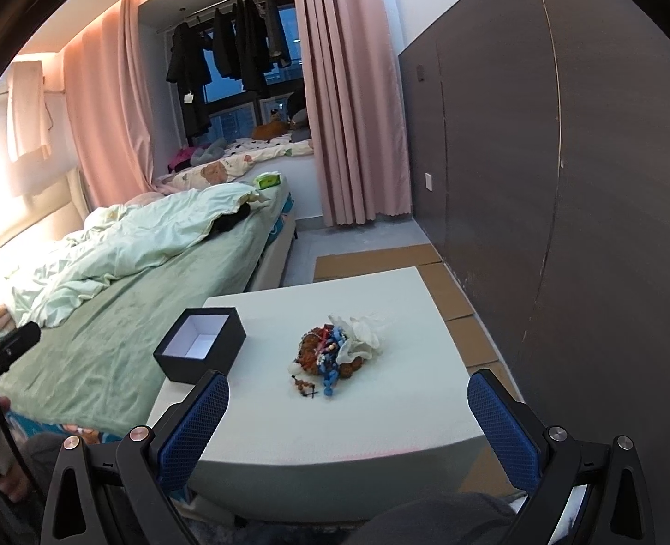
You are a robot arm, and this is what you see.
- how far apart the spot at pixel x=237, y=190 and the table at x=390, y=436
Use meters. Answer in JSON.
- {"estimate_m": 1.026}
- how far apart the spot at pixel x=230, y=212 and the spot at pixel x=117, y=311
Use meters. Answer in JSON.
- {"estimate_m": 0.537}
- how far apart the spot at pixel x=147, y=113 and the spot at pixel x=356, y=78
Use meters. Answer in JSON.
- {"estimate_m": 1.540}
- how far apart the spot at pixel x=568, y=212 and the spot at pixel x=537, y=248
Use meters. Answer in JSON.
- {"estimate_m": 0.161}
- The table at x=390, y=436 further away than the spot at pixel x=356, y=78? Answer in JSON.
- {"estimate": false}
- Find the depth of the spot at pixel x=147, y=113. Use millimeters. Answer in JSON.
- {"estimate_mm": 1550}
